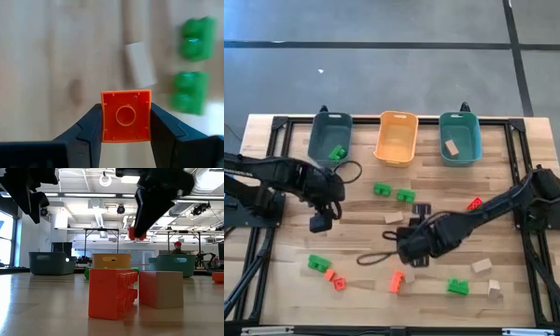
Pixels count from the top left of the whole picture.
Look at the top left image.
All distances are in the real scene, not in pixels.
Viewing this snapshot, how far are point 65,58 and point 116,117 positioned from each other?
12.5 cm

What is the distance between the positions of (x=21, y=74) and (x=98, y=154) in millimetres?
135

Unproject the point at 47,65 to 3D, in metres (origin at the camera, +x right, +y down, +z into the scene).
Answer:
(-0.077, -0.023, 0.179)

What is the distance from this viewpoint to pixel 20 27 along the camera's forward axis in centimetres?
17.0

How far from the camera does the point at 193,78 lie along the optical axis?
22.2 cm

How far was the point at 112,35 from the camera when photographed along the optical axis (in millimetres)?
211

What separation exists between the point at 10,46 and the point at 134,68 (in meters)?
0.150

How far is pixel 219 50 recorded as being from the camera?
28.8cm

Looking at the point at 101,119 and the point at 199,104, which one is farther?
the point at 199,104

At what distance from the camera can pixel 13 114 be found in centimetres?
16.3

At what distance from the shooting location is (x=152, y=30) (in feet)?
0.774

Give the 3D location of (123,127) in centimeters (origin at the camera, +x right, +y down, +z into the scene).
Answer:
(0.7, 2.6, 9.2)

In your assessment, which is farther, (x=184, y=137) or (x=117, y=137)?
(x=117, y=137)

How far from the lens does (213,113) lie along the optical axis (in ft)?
0.896

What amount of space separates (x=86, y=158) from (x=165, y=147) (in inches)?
1.41

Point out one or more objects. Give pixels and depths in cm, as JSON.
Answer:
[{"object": "small square red-orange plastic block", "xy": [126, 114], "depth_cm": 9.3}]

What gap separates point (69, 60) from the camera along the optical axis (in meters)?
0.188

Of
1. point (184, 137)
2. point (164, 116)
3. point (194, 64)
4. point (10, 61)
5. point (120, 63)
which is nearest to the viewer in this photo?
point (184, 137)
